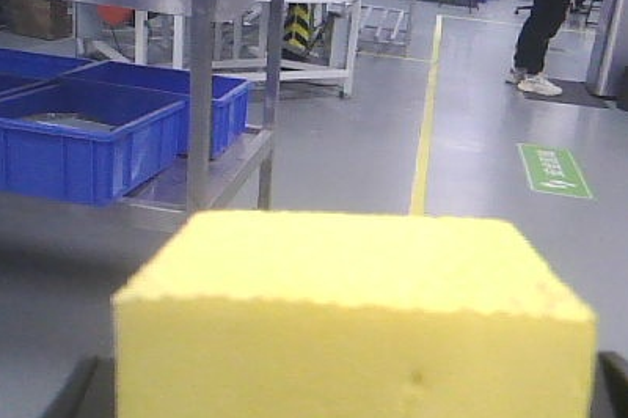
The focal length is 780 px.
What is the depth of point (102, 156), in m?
1.635
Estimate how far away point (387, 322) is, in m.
0.073
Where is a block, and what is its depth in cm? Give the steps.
Location: (352, 381)
Edge pixels: (116, 404), (589, 404)
Apparent size = 589 - 116 = 473 px
True size ~ 4.7 cm
Distance from the camera = focal length * true size / apparent size = 780 * 4.7 / 473 = 7.8 cm
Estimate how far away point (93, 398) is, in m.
0.091
